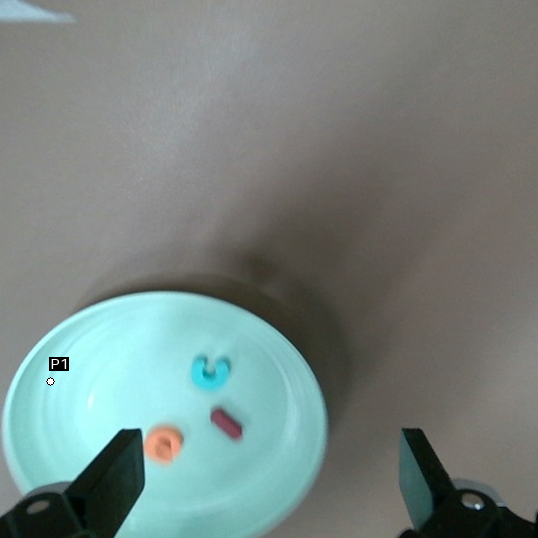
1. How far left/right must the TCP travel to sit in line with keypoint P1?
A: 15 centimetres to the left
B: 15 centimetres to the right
A
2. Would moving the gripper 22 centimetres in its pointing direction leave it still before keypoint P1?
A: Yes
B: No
B
